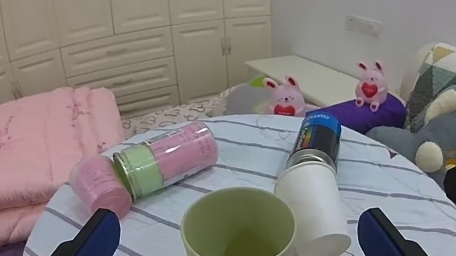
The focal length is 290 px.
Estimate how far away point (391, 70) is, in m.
1.24
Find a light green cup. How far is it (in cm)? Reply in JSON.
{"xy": [236, 232], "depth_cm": 23.5}
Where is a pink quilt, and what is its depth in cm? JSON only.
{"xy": [8, 182], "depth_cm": 62.1}
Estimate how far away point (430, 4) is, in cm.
93.0
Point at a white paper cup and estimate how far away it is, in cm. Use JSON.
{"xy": [306, 186], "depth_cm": 27.6}
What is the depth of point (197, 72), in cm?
208.0
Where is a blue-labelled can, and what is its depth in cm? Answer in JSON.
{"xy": [317, 143], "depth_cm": 34.8}
